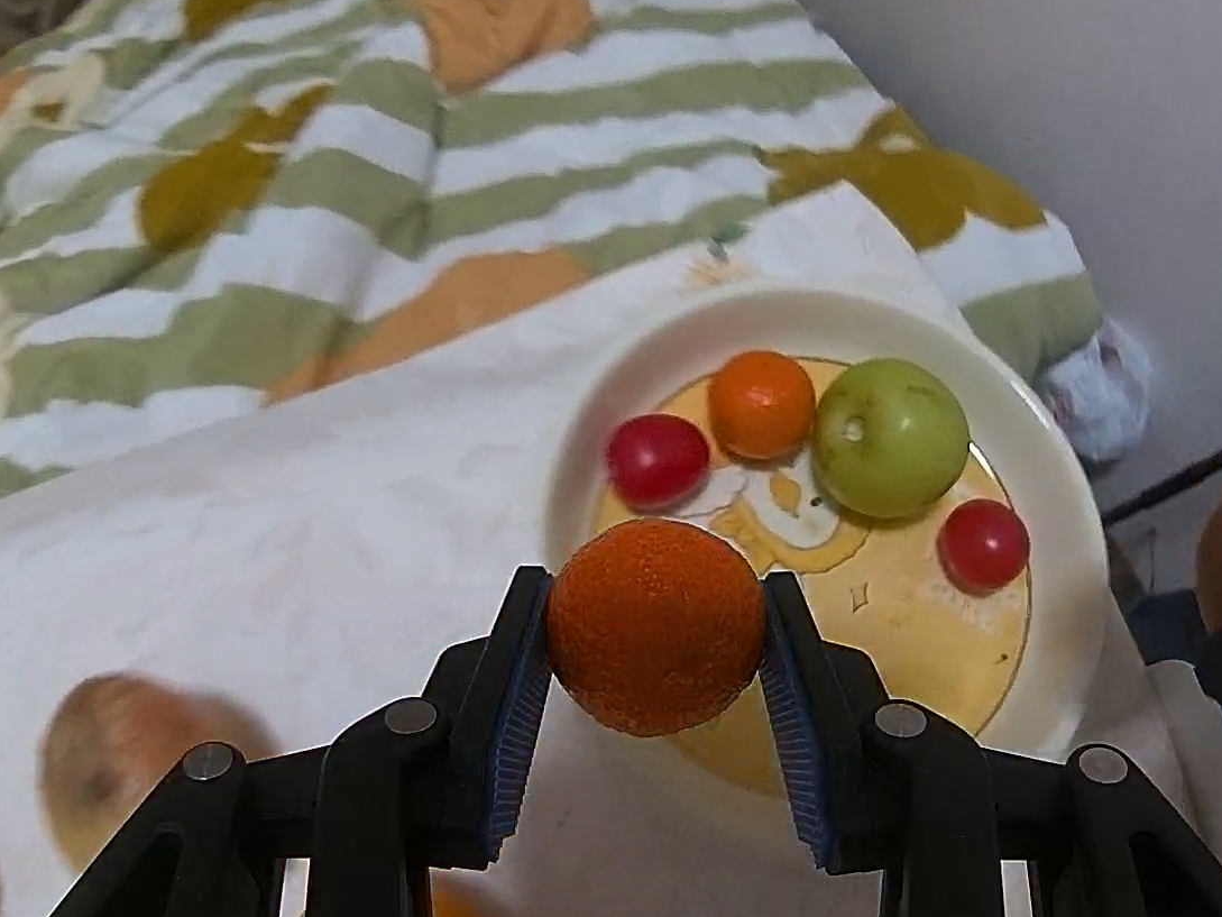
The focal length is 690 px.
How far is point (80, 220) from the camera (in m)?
0.470
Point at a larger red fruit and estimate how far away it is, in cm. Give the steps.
Pixel: (659, 457)
Edges: (609, 478), (706, 440)
Span in pixels = sqrt((706 - 609)^2 + (478 - 440)^2) = 104 px
Physical span ≈ 3.3 cm
Distance from the camera = focal length * physical span / span in pixels = 690 * 3.3 / 104 = 21.9 cm
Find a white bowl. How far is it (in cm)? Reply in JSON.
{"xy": [833, 324], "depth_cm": 25.6}
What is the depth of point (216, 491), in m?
0.216
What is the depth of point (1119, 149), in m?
0.573
